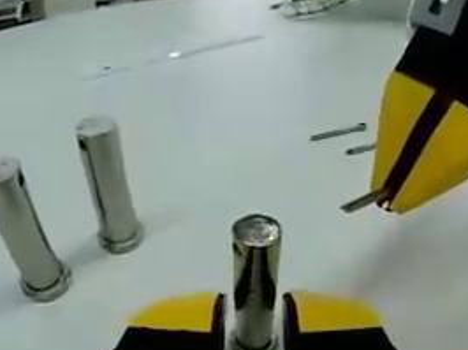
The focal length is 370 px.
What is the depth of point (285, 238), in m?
0.183
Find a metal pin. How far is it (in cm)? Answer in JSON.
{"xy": [255, 233], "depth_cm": 9.9}
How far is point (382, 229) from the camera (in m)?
0.186
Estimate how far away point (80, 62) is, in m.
0.467
